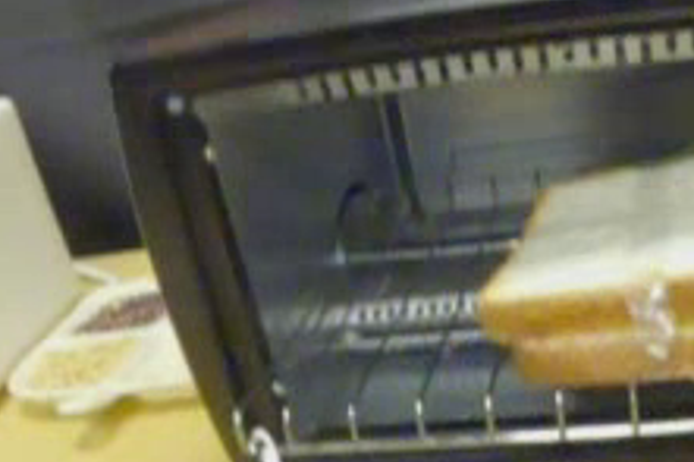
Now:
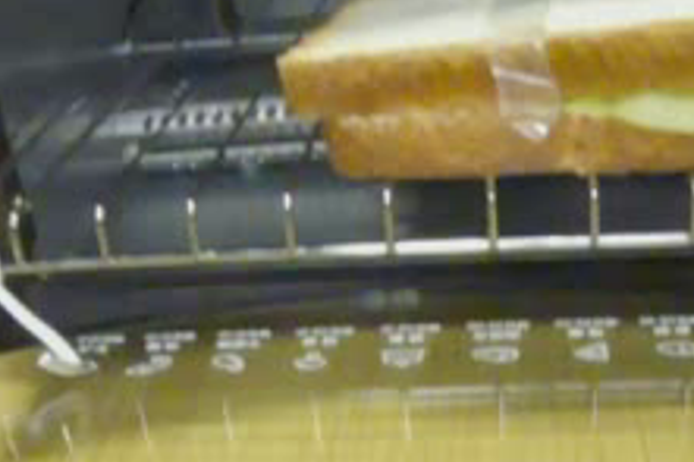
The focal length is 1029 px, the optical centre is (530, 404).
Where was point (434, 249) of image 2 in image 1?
[594, 434]
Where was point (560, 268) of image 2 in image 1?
[686, 442]
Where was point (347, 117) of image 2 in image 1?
[526, 341]
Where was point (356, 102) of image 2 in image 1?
[533, 330]
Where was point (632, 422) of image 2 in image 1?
out of view
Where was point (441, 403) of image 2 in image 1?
out of view
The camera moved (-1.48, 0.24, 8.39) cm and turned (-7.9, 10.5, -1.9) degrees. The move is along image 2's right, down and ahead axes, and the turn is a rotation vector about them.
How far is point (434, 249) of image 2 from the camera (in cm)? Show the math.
In image 1: (594, 434)
Lens distortion: too large to triangulate
Depth by eye ~ 24.2 cm
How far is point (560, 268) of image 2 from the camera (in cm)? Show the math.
In image 1: (686, 442)
Lens distortion: too large to triangulate
Depth by eye ~ 25.8 cm
